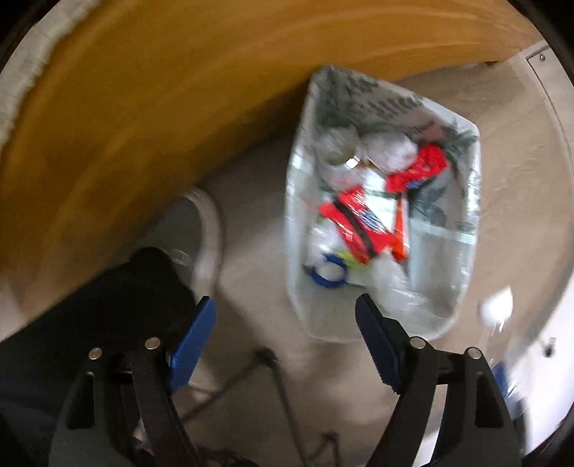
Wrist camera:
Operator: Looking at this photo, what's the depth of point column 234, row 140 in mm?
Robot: Its depth is about 251 millimeters.
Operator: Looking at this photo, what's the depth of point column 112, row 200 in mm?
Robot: Its depth is about 183 millimeters.
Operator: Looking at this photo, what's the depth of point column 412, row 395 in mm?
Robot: Its depth is about 43 millimeters.
